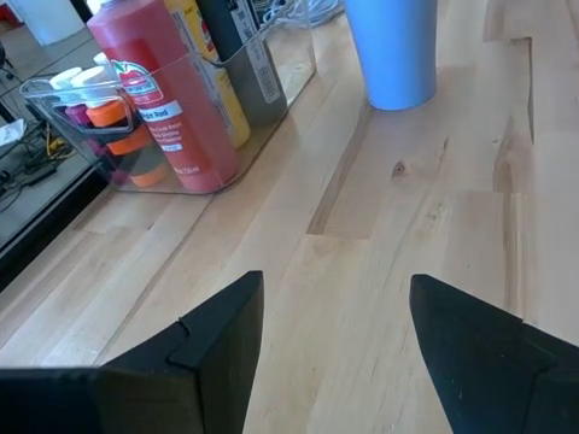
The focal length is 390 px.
A string stretched from the point at (x=375, y=258) to the point at (x=235, y=229) would measure 0.105 m.
A string stretched from the point at (x=294, y=257) to the point at (x=468, y=81) would measure 0.224 m.
The camera's distance to the point at (x=559, y=164) comes out to 0.233 m.
The point at (x=77, y=88) appears at a camera distance of 0.287 m.
